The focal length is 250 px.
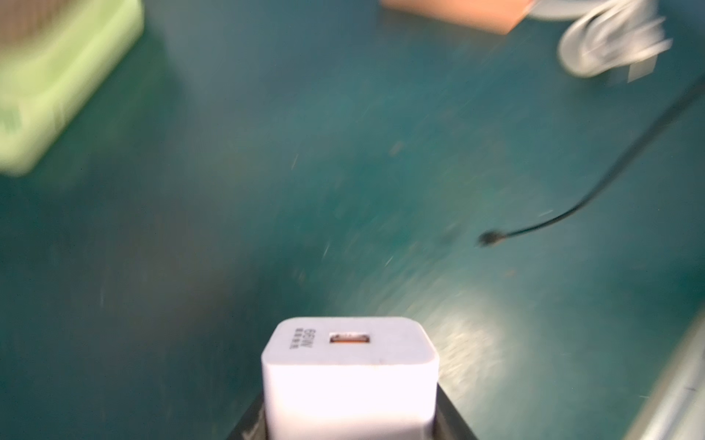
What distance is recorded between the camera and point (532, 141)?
245 mm

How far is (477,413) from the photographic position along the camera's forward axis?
0.601 ft

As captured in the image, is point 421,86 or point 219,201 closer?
point 219,201

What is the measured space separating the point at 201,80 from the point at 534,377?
0.37 m

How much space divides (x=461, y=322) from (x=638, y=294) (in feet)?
0.56

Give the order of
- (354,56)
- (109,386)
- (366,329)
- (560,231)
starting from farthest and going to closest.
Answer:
(354,56) > (560,231) > (109,386) > (366,329)

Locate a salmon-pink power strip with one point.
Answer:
(458, 11)

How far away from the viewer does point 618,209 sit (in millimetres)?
238

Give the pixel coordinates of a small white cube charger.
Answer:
(348, 377)

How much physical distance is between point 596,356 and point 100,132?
44.1 cm

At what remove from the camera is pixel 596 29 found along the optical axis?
26.7 cm

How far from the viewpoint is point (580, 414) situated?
0.19m

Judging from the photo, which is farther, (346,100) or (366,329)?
(346,100)

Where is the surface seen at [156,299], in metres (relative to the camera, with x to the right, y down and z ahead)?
(-0.138, 0.042, 0.177)

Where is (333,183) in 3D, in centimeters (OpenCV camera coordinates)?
(-1.3, -4.2, 21.2)

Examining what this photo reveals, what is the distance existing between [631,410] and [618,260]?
11.5 centimetres

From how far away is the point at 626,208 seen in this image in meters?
0.24

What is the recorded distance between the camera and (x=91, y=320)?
17.0 cm

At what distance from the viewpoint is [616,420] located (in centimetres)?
19.2
